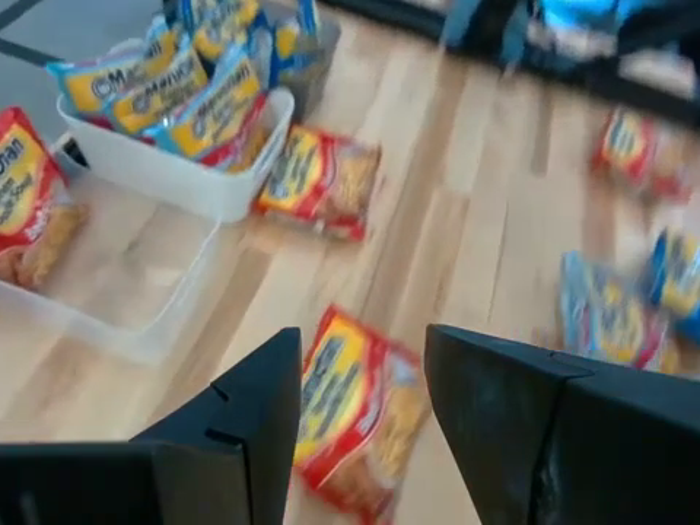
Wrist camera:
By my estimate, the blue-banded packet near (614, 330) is 41.6 centimeters from the camera.
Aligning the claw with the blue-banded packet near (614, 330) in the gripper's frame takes 25.1 centimeters right and 13.9 centimeters down.
